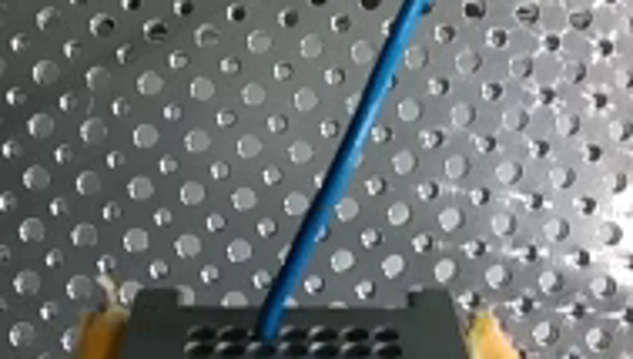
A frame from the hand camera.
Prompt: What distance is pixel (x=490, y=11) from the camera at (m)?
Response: Its depth is about 0.388m.

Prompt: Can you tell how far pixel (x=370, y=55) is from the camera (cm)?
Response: 38.8cm from the camera.

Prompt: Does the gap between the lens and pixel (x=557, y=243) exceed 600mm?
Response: No

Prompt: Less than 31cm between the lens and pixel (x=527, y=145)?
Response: No

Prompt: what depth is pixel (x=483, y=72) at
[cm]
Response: 38.8cm from the camera.

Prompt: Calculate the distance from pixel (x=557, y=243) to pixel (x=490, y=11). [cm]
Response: Around 9.2cm, point to point.

